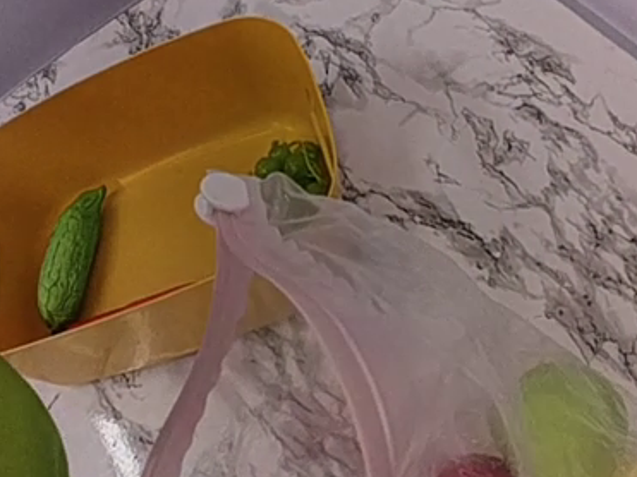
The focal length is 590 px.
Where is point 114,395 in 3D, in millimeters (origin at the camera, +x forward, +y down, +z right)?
(434, 122, -161)

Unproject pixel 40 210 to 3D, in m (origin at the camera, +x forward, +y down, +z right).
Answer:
(0.504, -0.025, -0.256)

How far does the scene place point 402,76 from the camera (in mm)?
505

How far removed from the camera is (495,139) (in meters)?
0.453

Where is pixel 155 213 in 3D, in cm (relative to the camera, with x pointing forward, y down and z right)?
(49.8, -2.1, -14.1)

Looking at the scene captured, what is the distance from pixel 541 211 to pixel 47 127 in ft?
1.314

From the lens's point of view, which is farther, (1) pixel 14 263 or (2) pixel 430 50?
(2) pixel 430 50

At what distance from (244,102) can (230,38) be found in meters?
0.069

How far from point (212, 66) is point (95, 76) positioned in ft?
0.307

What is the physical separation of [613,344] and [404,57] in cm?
30.8

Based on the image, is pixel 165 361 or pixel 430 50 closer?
pixel 165 361

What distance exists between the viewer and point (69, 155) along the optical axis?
0.485 meters

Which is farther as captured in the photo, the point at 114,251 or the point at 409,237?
the point at 114,251

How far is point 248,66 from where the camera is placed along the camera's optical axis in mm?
452

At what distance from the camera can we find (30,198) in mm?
492

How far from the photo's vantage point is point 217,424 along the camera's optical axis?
403mm

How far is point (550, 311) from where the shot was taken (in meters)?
0.380

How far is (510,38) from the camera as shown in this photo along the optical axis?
0.498 m

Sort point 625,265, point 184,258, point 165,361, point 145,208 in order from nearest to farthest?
point 625,265
point 165,361
point 184,258
point 145,208

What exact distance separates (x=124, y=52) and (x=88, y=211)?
0.773 ft

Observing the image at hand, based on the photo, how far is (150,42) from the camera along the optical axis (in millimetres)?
623

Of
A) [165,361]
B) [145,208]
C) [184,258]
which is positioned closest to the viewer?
[165,361]

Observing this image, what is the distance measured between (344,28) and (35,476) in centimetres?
53.4
